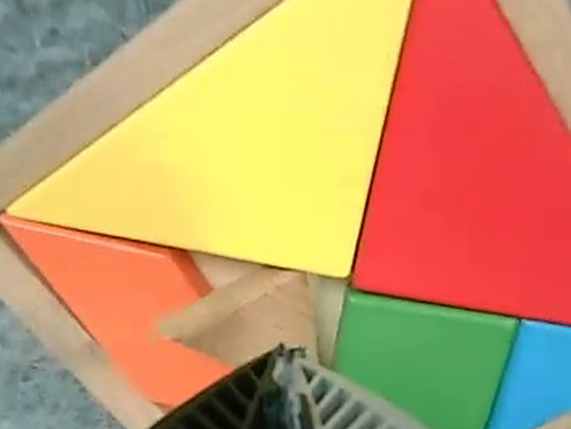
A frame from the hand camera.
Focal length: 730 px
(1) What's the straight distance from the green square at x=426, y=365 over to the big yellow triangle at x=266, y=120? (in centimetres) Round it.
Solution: roughly 6cm
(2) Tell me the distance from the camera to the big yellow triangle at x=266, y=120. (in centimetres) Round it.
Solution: Approximately 13cm.
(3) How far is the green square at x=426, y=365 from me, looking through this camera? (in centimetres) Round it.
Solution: The green square at x=426, y=365 sits about 15cm away.
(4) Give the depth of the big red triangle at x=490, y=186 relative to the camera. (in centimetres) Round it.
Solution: Its depth is about 13cm.
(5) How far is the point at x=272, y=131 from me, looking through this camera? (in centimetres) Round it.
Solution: Around 13cm.
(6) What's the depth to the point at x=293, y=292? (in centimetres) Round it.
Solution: Around 15cm.
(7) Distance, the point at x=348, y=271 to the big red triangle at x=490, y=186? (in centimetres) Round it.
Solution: 3cm or so.
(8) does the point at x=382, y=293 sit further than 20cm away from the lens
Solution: no
